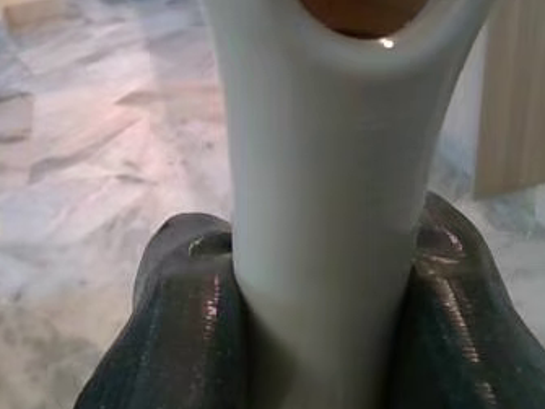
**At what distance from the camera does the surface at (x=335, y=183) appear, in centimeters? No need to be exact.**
6 centimeters.

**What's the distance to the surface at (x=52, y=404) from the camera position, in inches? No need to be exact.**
41 inches.

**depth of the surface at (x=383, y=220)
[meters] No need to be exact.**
0.07 meters.

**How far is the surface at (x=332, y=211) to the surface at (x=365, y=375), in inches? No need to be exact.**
1 inch.

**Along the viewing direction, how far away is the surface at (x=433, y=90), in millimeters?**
63 millimeters.

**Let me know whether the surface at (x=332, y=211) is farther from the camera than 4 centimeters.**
Yes.

